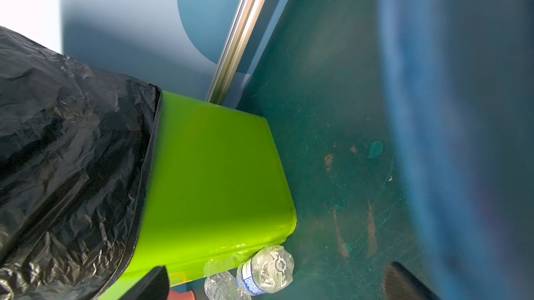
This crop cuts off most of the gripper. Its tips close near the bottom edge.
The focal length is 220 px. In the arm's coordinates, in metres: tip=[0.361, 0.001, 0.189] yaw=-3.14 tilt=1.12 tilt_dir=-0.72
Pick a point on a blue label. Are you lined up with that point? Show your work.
Blue label: at (248, 279)
Spot straight below the gripper: (438, 231)
Offset right in the image ~ -0.238 m
Offset up in the image ~ -0.094 m
Image right, in the arm's axes = (cos(yaw), sin(yaw)) = (cos(-3.14), sin(-3.14)) = (-1.000, -0.002)
Image up, in the arm's axes = (-sin(yaw), cos(yaw)) = (0.002, -1.000)
Move = offset right * image right + offset up * image up = -0.238 * (-1.000, -0.002) + (-0.094) * (0.002, -1.000) = (0.238, 0.094) m
Goal = tip + move = (0.361, 0.001) + (0.238, 0.094) = (0.599, 0.095) m
Distance to move = sqrt(0.238**2 + 0.094**2) = 0.256 m
Lined up (within 0.02 m)? 0.256 >= 0.02, so no
